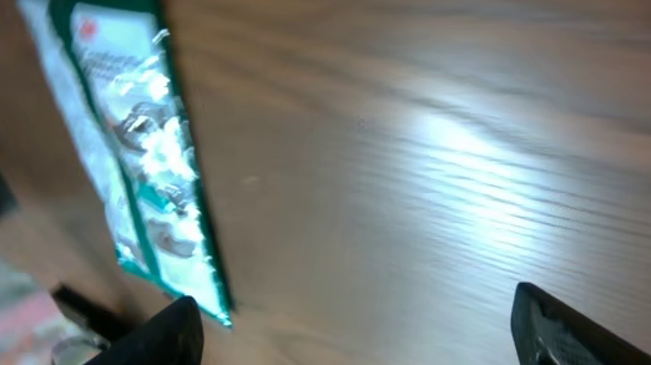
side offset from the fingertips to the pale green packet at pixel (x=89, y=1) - 5.7 inches to the left
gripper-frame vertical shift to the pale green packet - 2.6 inches up
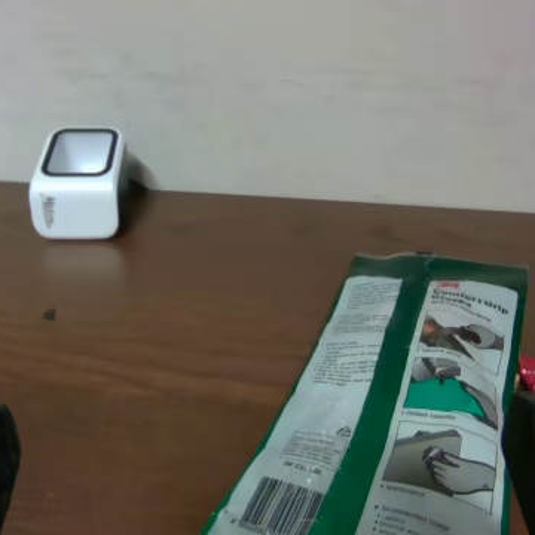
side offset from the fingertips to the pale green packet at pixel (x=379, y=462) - 2.6 inches to the right
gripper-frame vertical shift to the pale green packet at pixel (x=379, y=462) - 4.9 inches down
